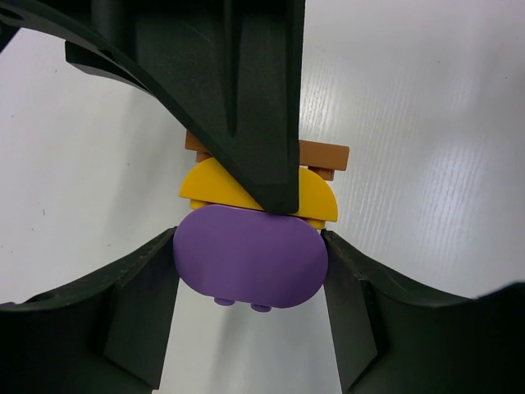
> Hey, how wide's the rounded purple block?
It's about 0.037 metres across.
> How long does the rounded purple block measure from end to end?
Around 0.062 metres, longest side.
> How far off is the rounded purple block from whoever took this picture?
That's 0.127 metres.
